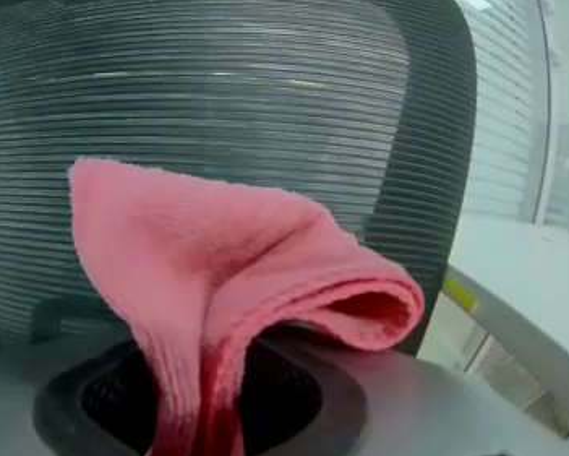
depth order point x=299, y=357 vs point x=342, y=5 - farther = point x=342, y=5
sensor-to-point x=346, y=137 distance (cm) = 14.3
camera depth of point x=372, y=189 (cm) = 15.0
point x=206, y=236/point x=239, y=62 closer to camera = point x=206, y=236
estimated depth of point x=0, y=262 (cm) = 8.5
